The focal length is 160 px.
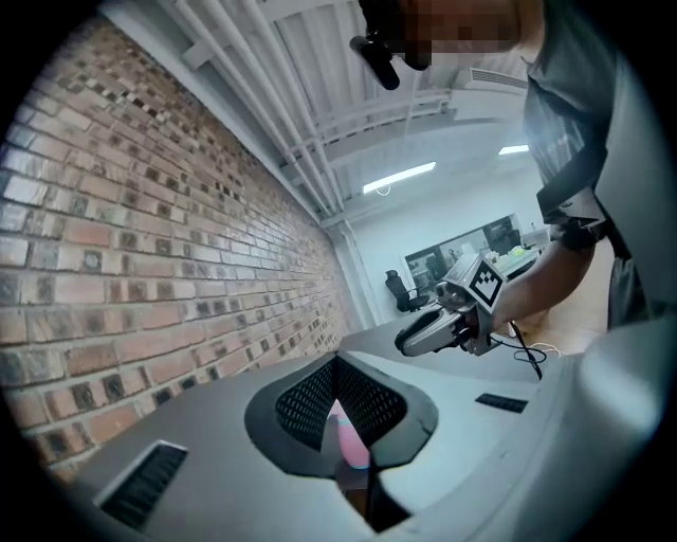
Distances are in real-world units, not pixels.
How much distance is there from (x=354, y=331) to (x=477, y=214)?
371.5 centimetres

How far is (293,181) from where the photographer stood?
1.917 metres

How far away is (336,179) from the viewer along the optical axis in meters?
2.520

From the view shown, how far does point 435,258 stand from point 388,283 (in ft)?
3.928

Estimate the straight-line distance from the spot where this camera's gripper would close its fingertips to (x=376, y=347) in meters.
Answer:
0.980

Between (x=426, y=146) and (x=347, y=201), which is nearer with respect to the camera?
(x=426, y=146)

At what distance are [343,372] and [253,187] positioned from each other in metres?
1.171

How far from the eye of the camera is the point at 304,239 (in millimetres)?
1640

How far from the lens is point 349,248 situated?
3458 millimetres

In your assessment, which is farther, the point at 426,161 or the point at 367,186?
the point at 426,161

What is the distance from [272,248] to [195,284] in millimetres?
576

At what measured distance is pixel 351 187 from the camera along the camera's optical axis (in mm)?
2864

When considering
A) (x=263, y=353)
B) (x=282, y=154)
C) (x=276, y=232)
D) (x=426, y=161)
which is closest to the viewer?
(x=263, y=353)

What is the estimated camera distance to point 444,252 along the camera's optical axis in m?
3.145

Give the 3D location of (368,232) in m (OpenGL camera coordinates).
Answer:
(0.645, 0.761, -3.430)

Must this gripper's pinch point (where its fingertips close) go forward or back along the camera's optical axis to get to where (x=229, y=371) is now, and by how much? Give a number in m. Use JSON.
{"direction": "forward", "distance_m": 0.268}

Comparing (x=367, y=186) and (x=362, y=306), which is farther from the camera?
(x=362, y=306)

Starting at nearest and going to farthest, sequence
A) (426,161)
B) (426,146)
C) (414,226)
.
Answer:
(426,146), (426,161), (414,226)

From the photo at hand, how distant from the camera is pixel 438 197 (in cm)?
309.3

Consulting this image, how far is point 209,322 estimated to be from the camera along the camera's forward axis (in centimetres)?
39.1

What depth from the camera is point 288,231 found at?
50.40 inches

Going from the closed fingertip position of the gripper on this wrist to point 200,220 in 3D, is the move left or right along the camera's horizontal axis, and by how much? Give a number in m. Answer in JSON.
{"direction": "left", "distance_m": 0.515}

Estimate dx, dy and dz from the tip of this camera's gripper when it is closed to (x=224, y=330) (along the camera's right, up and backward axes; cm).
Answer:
(-37.8, -15.3, -32.1)

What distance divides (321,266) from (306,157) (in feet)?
4.012

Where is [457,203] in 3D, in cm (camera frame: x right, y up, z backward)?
(268.0, 143.4, -300.0)

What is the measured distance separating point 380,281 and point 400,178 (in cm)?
204.4

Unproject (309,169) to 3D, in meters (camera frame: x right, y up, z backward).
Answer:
(-0.366, 1.189, -1.763)
